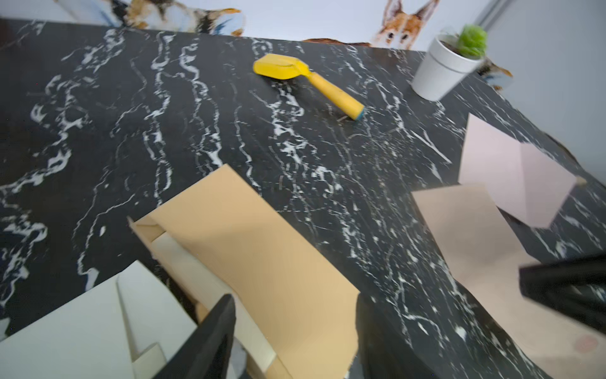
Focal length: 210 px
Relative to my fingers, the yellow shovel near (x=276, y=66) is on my left.
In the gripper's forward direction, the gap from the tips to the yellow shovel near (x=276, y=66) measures 32.5 centimeters.
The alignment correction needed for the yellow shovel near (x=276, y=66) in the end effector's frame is 3.2 centimeters left and 9.3 centimeters up.
